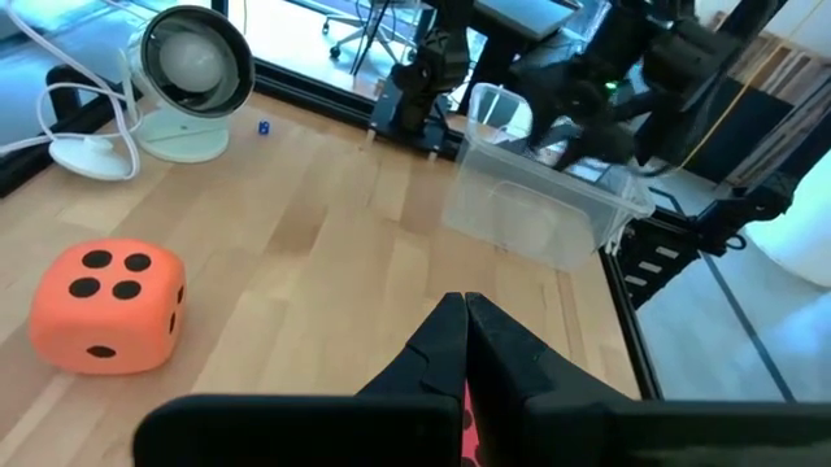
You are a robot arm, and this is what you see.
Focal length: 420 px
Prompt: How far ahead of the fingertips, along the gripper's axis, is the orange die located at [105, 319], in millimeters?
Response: 150 millimeters

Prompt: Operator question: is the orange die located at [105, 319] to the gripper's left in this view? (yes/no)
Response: yes

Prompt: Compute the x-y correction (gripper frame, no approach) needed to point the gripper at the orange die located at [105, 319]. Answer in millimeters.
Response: left 225 millimeters; down 94 millimeters

